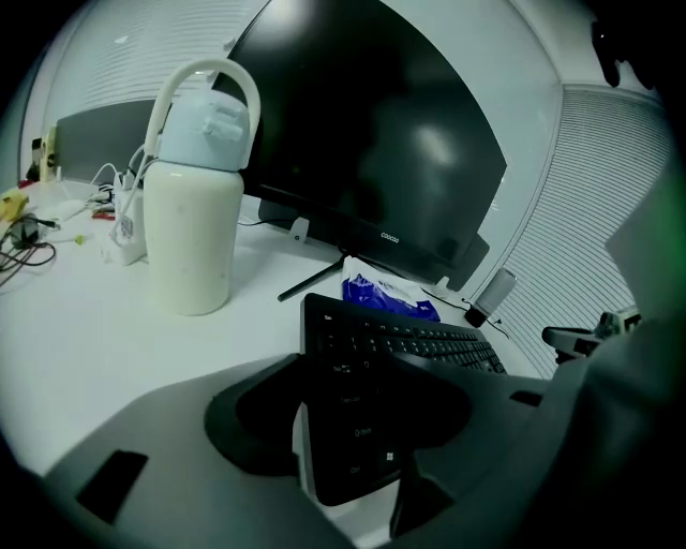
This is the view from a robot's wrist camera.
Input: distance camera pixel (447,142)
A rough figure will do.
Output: 20 cm
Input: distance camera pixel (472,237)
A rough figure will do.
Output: 38 cm
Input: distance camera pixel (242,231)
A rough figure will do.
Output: 30 cm
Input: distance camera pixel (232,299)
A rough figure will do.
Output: 16 cm
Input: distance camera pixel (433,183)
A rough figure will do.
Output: 24 cm
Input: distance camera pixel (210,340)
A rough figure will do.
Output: 12 cm
